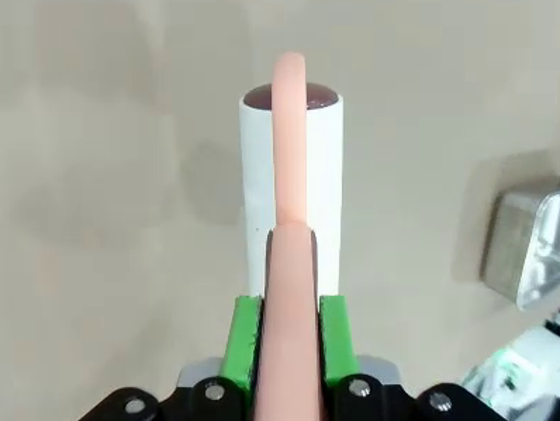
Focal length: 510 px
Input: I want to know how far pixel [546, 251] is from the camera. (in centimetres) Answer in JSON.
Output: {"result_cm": 59}
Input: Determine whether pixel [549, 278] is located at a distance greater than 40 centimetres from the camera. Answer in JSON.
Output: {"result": true}
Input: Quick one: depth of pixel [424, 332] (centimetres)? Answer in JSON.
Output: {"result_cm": 48}
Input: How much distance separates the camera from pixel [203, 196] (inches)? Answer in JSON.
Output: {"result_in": 12}
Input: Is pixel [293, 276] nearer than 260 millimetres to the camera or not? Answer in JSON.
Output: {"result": true}
